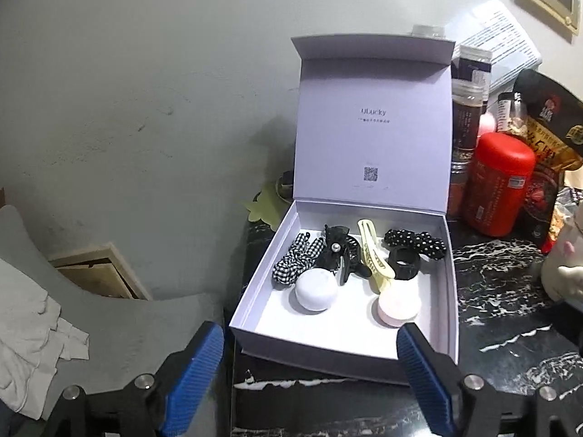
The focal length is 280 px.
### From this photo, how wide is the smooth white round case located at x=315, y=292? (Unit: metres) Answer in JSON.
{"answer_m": 0.053}

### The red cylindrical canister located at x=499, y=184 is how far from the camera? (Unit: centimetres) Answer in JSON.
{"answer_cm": 33.8}

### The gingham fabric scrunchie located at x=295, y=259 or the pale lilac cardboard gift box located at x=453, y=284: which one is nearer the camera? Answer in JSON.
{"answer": "pale lilac cardboard gift box"}

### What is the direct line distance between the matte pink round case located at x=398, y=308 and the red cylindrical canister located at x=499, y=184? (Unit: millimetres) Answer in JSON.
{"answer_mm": 244}

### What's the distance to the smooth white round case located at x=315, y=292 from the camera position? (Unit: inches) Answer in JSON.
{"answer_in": 12.5}

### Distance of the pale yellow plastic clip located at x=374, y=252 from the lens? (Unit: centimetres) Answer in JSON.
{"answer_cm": 36.9}

